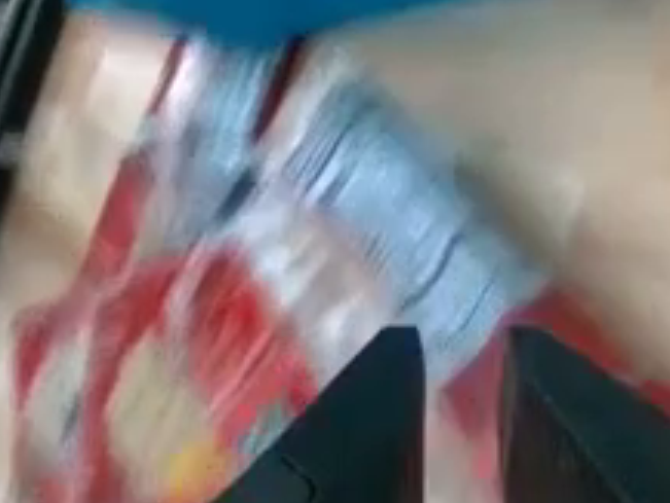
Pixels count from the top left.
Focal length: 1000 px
Quick one: the bags at pixel (202,350) or the spot at pixel (100,112), which is farther out from the camera? the spot at pixel (100,112)
At what distance from the camera does the spot at pixel (439,378) appear? Roughly is fine. 22 centimetres
How far from the camera would you say the spot at pixel (97,421) is? Roughly is fine. 36 centimetres
For the log: distance between the bags at pixel (202,350) and the spot at pixel (387,75)? Roughly is fine. 11 centimetres
Let me check the distance from the spot at pixel (97,421) to the spot at pixel (100,112). Roughly is fine. 27 centimetres
Which is closer to where the photo was taken from, the spot at pixel (168,260) or the spot at pixel (554,365)? the spot at pixel (554,365)
